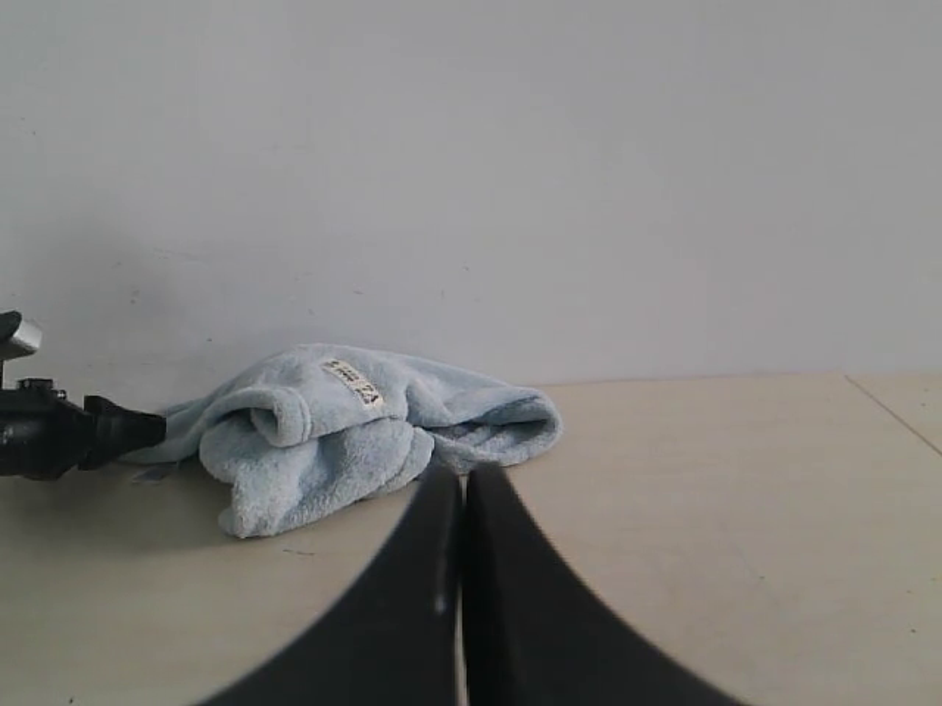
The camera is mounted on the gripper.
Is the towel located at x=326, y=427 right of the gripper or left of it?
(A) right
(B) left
(B)

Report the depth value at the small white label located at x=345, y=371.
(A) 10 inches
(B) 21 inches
(B)

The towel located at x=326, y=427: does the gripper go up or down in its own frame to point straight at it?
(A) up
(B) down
(B)

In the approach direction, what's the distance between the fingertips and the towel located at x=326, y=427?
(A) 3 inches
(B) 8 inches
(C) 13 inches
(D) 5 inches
(C)

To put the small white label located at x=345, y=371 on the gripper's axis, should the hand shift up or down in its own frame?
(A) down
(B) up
(A)

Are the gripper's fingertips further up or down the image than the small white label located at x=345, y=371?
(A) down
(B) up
(A)

